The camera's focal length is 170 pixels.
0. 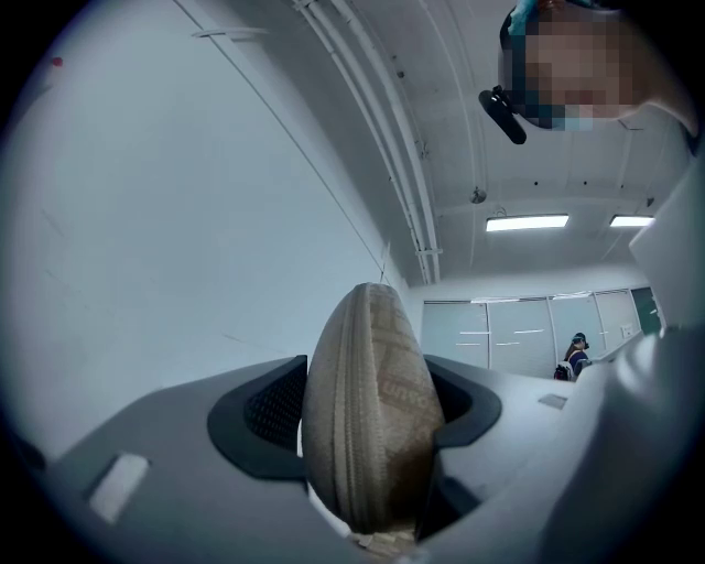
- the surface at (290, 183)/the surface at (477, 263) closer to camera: The surface at (290, 183)
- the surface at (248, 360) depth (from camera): 22.6in
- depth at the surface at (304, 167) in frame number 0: 33.6in
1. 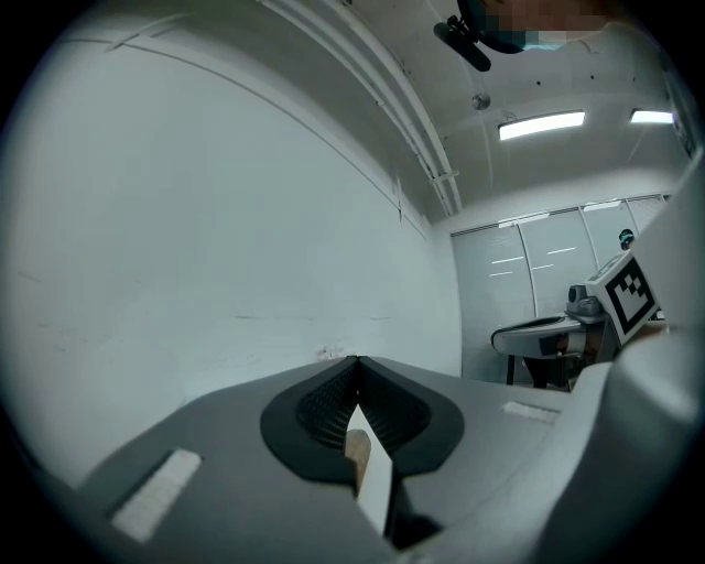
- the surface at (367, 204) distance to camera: 43.1in
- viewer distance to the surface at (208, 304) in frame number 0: 18.4in
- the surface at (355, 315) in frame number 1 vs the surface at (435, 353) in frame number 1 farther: The surface at (435, 353) in frame number 1
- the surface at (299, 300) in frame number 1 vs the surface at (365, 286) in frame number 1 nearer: The surface at (299, 300) in frame number 1
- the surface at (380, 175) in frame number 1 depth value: 55.1in
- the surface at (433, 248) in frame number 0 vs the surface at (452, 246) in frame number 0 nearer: The surface at (433, 248) in frame number 0
